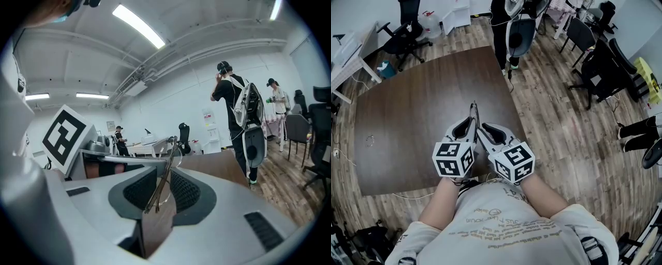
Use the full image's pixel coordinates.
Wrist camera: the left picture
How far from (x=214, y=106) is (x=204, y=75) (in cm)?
99.6

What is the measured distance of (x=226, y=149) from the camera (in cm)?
185.5

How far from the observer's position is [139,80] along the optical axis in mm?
2406

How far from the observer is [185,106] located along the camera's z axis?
2345 millimetres

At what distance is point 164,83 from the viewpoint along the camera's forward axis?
262.3 cm

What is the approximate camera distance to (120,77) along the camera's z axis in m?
2.493

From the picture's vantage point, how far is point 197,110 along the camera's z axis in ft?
7.141

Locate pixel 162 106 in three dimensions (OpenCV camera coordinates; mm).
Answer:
(-36, -852, 2771)

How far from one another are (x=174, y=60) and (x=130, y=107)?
2.840m

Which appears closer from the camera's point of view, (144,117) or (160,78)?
(160,78)

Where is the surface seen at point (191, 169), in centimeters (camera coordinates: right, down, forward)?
(19.7, 28.1, 51.1)

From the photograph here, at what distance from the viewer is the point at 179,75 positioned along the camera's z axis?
2328mm

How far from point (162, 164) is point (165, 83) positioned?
3028 millimetres

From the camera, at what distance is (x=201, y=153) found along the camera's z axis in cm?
202.2

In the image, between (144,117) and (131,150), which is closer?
(131,150)

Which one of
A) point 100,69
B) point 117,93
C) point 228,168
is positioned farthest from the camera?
point 117,93

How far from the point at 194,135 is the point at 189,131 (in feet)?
1.847
